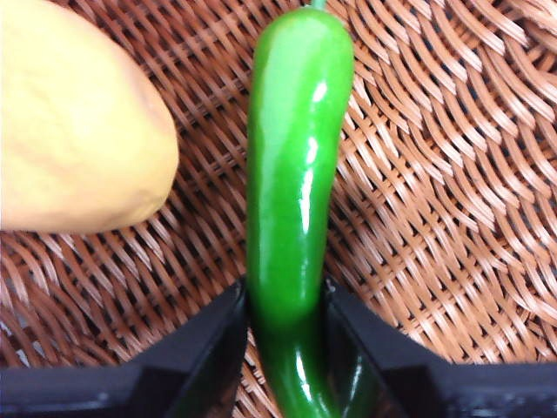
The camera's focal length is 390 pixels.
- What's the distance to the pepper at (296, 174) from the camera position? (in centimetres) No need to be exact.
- 10cm
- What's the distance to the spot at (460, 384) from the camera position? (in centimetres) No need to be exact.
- 7cm
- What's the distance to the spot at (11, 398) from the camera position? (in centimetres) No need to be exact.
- 5cm
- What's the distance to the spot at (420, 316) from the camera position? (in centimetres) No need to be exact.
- 10cm
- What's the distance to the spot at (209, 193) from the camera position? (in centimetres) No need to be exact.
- 15cm
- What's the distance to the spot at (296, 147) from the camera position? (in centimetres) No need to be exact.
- 10cm
